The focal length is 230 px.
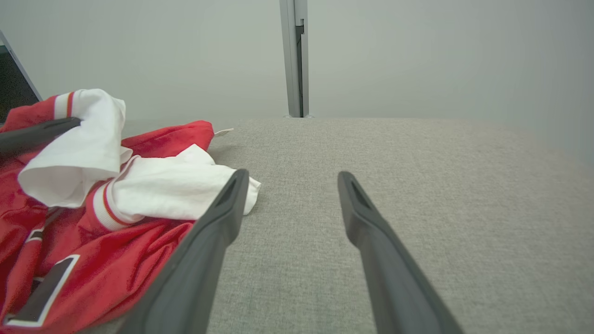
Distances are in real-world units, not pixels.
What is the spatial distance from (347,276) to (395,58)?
1.902ft

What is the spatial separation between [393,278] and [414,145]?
0.901 ft

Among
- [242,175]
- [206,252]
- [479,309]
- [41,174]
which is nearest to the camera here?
[206,252]

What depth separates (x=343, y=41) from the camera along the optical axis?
56.6 centimetres

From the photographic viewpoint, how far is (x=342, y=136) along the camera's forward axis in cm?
32.9

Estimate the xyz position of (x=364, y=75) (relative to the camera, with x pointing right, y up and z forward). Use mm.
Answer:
(184, 239, 604)

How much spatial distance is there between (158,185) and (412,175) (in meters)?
0.24

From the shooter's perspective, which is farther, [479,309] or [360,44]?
[360,44]

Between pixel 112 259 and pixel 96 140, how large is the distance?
98 millimetres

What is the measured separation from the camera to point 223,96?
69.8 cm

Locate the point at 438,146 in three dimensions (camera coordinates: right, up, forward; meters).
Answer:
(0.186, 0.023, 0.291)

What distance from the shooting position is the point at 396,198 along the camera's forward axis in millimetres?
215

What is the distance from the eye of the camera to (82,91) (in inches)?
7.96

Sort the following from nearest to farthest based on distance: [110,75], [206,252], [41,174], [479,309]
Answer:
[206,252] → [479,309] → [41,174] → [110,75]

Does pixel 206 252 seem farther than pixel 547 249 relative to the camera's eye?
No

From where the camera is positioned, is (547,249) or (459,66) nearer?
(547,249)

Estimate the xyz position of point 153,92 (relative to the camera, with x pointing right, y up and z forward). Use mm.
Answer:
(-456, 234, 723)

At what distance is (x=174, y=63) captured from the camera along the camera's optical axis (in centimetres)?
65.9

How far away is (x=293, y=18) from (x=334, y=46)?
0.402ft

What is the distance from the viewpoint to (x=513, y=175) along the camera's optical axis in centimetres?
23.8

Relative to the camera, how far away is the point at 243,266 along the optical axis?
0.555 ft

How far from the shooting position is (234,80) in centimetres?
66.4

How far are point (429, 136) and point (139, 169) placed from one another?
35.0 cm
